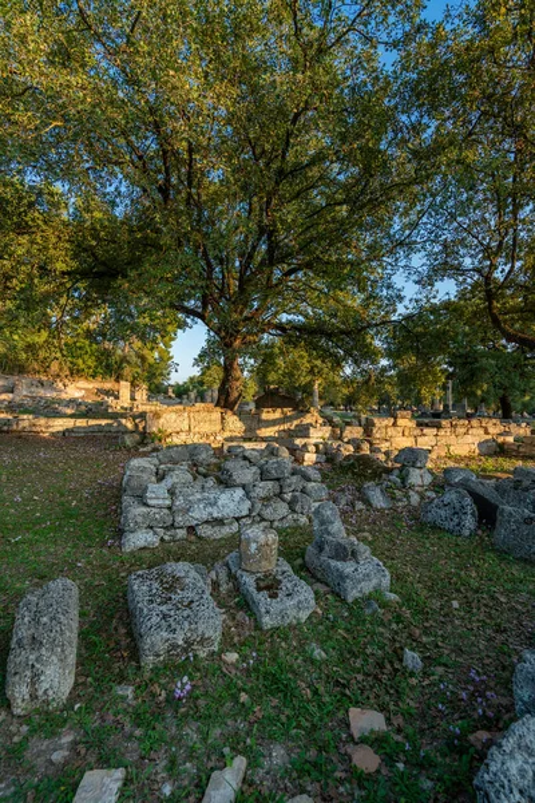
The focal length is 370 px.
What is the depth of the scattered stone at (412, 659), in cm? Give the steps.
Opposite edges: (412, 650), (412, 672)
True size ≈ 15.6 cm
Size in pixels = 672 − 650 = 22 px
Distance from the camera = focal length × true size ÷ size in pixels = 370 × 15.6 ÷ 22 = 262.4 cm
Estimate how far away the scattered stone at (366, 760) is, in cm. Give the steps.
Opposite edges: (350, 759), (380, 759)
True size ≈ 16.0 cm
Size in pixels = 380 − 350 = 30 px
Distance from the camera = focal length × true size ÷ size in pixels = 370 × 16.0 ÷ 30 = 197.3 cm
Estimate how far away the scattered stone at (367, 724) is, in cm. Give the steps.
Opposite edges: (349, 724), (386, 724)
True size ≈ 22.2 cm
Size in pixels = 386 − 349 = 37 px
Distance from the camera = focal length × true size ÷ size in pixels = 370 × 22.2 ÷ 37 = 222.0 cm
